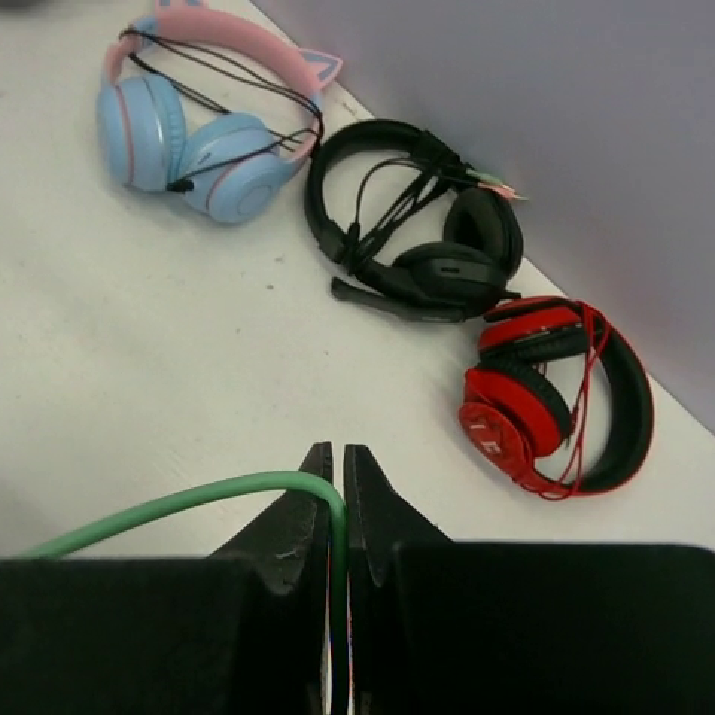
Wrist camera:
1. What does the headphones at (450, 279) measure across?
Roughly 18.0 centimeters.
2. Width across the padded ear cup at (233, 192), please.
Roughly 7.4 centimeters.
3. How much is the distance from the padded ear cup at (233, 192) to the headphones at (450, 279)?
Roughly 17.7 centimeters.
